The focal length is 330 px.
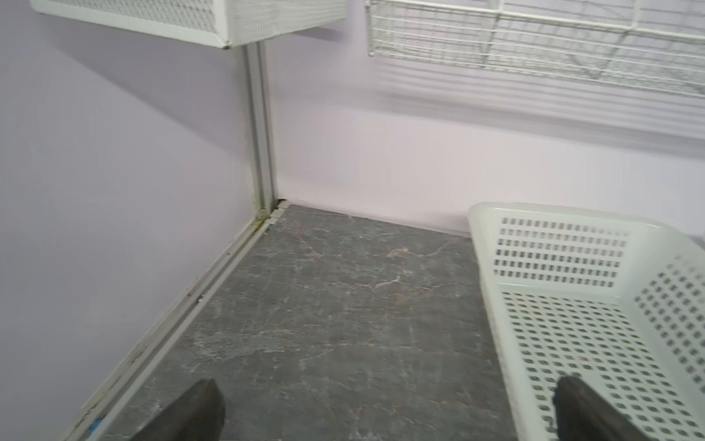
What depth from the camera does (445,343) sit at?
37.5 cm

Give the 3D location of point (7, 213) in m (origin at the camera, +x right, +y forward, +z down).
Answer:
(-0.245, 0.264, -0.006)

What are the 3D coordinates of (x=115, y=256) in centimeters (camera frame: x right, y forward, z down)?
(-23.3, 35.8, 3.2)

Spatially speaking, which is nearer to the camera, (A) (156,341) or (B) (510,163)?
(A) (156,341)

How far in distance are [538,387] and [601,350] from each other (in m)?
0.103

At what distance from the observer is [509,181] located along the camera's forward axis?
51.0 centimetres

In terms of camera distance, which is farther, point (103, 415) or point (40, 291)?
point (103, 415)

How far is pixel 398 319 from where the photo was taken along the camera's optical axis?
1.322 feet

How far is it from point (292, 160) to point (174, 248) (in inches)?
9.21

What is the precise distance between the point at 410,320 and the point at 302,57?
0.383 meters

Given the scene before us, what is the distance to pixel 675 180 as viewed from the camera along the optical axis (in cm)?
44.6

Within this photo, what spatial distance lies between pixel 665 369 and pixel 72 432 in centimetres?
60.7

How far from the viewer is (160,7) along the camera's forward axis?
213mm

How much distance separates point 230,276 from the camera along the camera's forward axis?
1.513 feet

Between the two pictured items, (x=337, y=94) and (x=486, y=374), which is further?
(x=337, y=94)

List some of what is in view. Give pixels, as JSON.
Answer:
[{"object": "wire rack", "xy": [570, 29]}]

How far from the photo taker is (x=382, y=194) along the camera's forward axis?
57.9 centimetres

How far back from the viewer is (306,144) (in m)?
0.574
